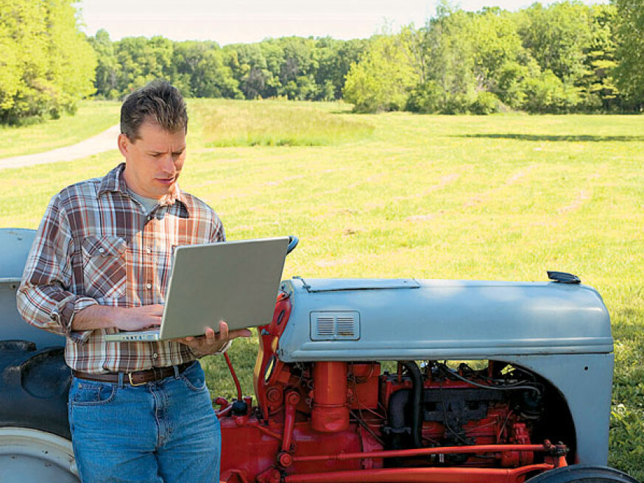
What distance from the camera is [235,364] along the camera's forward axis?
223 inches

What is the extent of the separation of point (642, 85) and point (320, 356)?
95.3ft

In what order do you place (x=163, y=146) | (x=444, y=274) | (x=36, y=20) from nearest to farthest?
(x=163, y=146) → (x=444, y=274) → (x=36, y=20)

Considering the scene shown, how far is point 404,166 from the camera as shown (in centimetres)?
2033

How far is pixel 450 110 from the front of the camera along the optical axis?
65.6 m

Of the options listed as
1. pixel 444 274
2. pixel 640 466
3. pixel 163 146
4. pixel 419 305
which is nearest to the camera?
pixel 163 146

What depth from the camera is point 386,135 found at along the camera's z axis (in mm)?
34559

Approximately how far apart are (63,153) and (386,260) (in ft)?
63.6

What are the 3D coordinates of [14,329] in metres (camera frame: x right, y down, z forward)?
(-1.15, 0.33, 2.84)

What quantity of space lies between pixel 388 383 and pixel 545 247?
6.92m

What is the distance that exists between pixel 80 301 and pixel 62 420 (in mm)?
571

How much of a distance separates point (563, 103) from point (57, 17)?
139ft

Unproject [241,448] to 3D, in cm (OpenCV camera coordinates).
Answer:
(-33, 85, 316)

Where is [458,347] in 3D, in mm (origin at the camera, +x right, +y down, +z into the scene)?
(531, 410, 3037)

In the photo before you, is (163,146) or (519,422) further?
(519,422)

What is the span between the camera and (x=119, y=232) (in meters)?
2.34

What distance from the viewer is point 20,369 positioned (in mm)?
2576

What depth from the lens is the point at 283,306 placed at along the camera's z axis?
3.08 metres

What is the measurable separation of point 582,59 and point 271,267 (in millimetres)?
81288

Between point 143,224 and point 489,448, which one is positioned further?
point 489,448

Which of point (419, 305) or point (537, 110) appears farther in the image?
point (537, 110)

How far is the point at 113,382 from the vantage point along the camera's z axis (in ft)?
7.64

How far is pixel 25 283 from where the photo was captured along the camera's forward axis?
224cm
